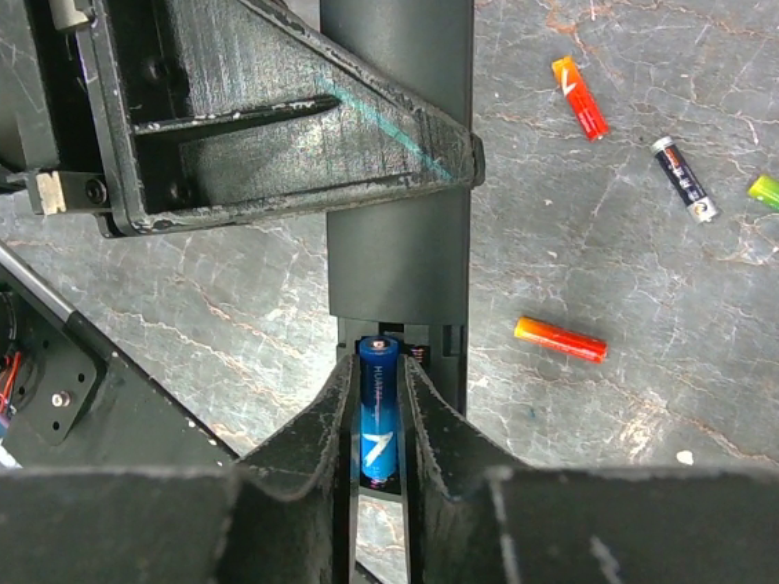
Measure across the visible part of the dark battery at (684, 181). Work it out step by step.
Physical span ≈ 4.3 cm
Endpoints: (657, 140), (710, 221)
Span in the image = √((710 - 657)² + (221 - 140)²) = 97 px
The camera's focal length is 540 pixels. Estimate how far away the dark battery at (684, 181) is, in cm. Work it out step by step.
Depth = focal length · physical span / span in the image = 540 · 4.3 / 97 = 23.9 cm
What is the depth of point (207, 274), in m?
0.335
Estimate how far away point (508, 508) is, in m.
0.039
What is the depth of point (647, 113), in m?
0.254
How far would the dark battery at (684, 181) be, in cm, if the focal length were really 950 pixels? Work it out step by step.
Depth = focal length · physical span / span in the image = 950 · 4.3 / 97 = 42.1 cm
